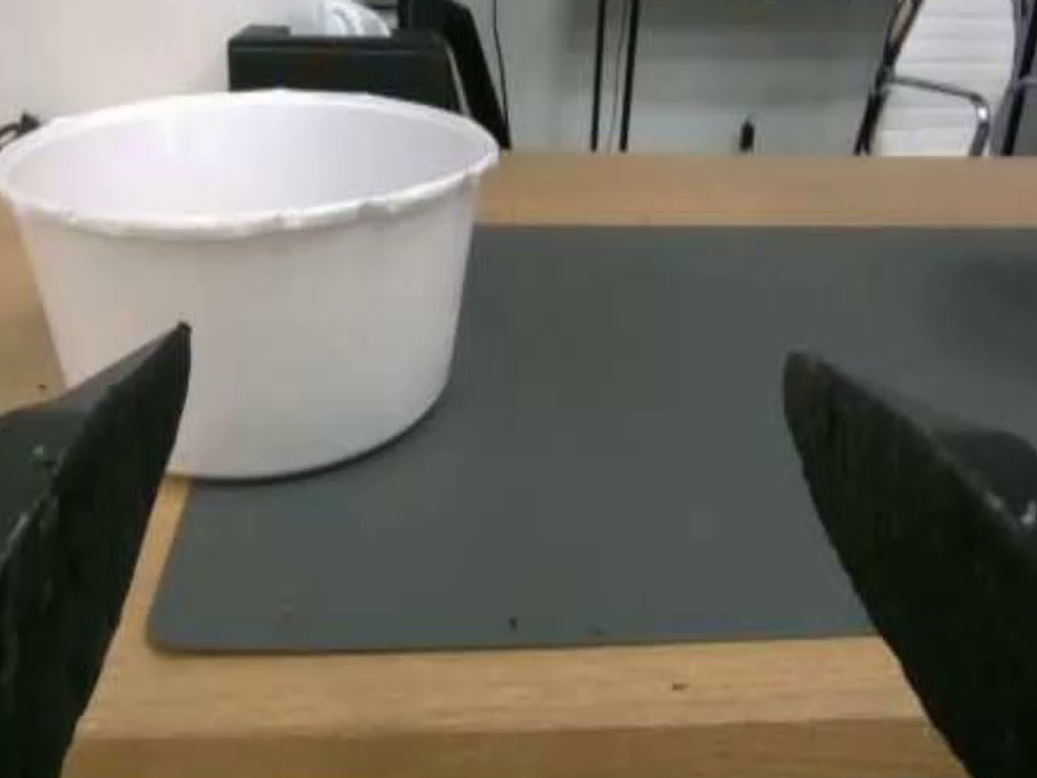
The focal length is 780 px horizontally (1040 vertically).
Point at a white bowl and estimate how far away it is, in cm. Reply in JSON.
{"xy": [290, 223], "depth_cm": 26.9}
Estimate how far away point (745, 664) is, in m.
0.252
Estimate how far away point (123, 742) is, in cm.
23.0
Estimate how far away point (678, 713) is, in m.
0.237
